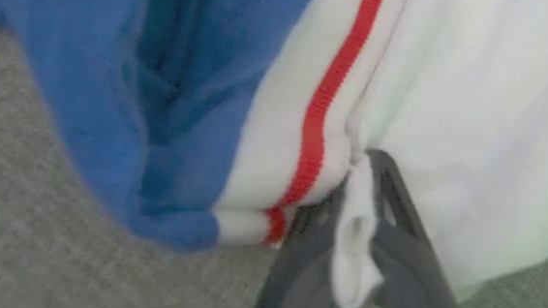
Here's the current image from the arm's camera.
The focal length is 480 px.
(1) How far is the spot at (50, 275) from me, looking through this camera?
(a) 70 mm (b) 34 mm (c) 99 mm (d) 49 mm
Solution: c
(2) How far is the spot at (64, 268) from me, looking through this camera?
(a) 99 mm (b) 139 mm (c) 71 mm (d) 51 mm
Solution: a
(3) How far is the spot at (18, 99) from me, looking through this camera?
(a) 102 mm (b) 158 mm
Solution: a
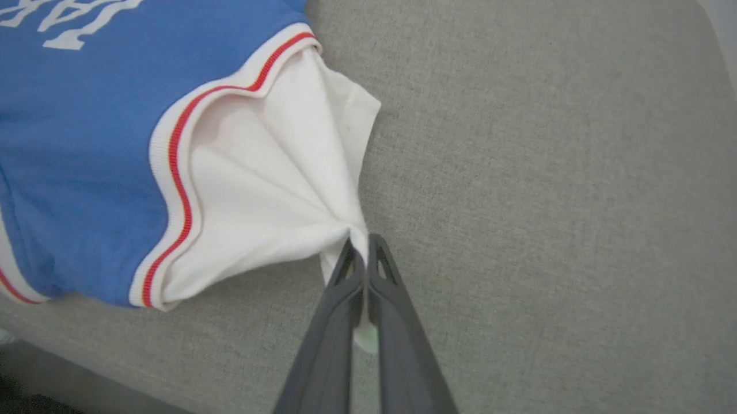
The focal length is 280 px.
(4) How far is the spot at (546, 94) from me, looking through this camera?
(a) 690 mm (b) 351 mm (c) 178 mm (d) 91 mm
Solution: c
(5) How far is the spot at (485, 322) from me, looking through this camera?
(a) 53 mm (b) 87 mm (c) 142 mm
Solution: c
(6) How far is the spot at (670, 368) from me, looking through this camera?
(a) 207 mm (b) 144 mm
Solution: b
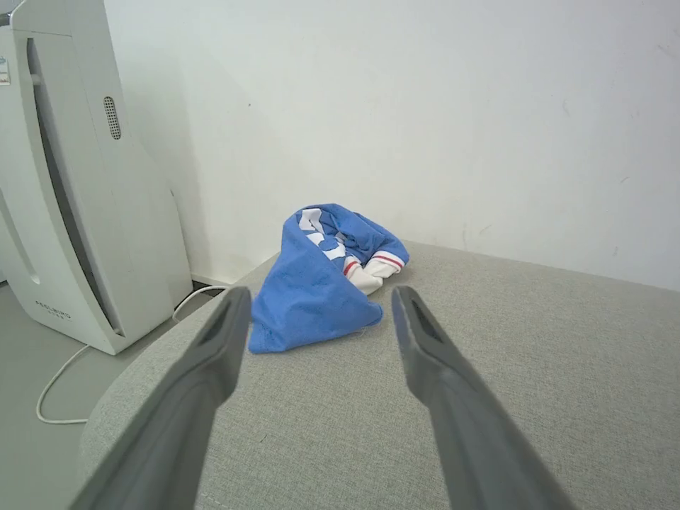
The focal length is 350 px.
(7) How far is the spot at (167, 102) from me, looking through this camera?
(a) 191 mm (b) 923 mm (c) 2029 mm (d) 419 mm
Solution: b
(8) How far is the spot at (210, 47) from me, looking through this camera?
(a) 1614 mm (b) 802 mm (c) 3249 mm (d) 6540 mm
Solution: b
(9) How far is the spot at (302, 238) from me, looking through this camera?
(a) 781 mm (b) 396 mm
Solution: b
